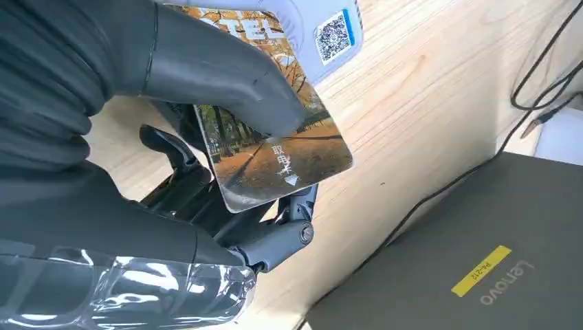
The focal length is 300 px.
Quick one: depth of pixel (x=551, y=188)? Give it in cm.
approx. 35.3 centimetres
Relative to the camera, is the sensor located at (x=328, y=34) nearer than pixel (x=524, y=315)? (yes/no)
yes
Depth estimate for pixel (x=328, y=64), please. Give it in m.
approx. 0.190 metres
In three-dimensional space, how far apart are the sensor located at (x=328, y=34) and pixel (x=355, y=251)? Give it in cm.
approx. 29.0 centimetres
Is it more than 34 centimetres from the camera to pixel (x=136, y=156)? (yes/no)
no
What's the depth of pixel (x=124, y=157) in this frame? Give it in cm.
approx. 18.7 centimetres
